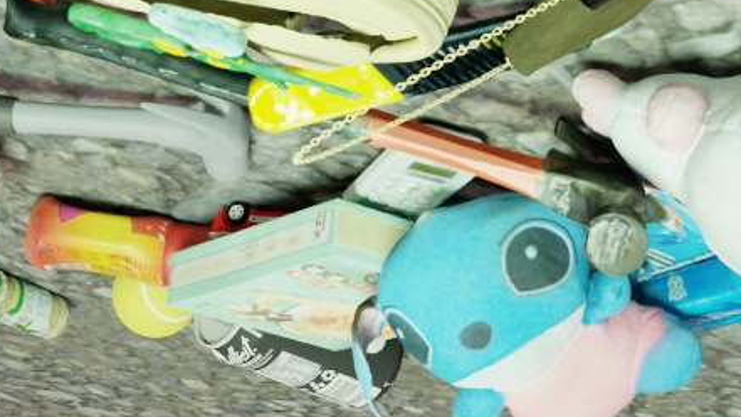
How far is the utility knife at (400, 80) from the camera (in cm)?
70.5
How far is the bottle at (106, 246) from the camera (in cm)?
108.5
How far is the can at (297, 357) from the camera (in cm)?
114.2
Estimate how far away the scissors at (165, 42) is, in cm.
62.3
